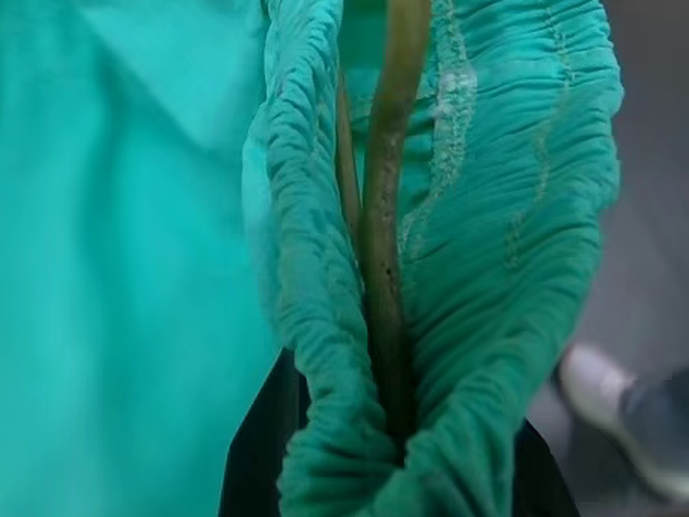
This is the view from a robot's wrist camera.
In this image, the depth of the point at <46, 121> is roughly 152 mm.
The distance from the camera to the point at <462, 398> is 64 mm.
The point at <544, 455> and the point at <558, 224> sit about 28 mm from each other.
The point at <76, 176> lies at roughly 149 mm from the camera.
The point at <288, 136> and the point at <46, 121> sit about 102 mm from each other.
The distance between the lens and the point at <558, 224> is 78 mm.
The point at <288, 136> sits 80 mm from the camera.
